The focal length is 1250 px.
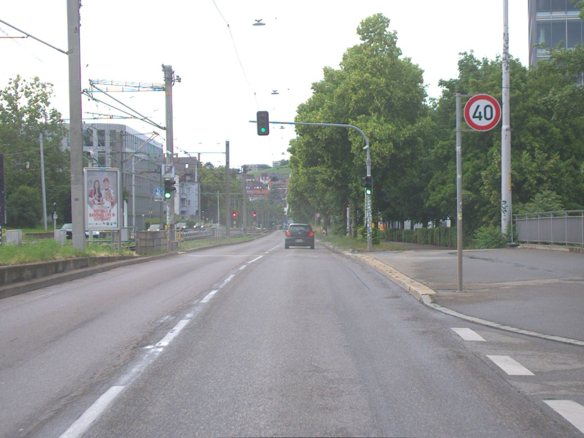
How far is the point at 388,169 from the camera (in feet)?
201

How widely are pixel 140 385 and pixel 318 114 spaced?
173ft

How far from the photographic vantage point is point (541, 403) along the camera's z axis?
9.90 meters

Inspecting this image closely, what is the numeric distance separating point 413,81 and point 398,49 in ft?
6.23

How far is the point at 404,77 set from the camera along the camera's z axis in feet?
203

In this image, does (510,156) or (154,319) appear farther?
(510,156)

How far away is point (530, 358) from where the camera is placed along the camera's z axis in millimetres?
12804

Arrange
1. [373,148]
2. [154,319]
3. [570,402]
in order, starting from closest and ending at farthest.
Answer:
1. [570,402]
2. [154,319]
3. [373,148]

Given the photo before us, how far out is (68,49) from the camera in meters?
32.9

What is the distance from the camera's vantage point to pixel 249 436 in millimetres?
8235

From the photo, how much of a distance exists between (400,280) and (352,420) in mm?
16850

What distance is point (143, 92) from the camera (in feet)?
180

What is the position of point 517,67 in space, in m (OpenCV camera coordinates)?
(9.28, -6.22, 51.42)

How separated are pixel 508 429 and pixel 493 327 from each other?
745 cm

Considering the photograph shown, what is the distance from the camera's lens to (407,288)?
23202 millimetres

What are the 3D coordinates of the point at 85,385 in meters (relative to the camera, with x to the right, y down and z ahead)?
(-1.72, 1.37, 10.42)

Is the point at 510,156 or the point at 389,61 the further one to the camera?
the point at 389,61

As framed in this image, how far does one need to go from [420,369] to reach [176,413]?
10.6ft

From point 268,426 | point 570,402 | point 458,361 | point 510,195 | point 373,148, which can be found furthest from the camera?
point 373,148

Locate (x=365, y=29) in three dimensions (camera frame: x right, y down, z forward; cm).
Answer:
(364, -926, 6156)

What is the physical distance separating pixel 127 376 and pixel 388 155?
153 ft

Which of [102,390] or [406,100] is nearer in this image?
[102,390]

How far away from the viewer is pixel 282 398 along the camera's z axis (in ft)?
32.1
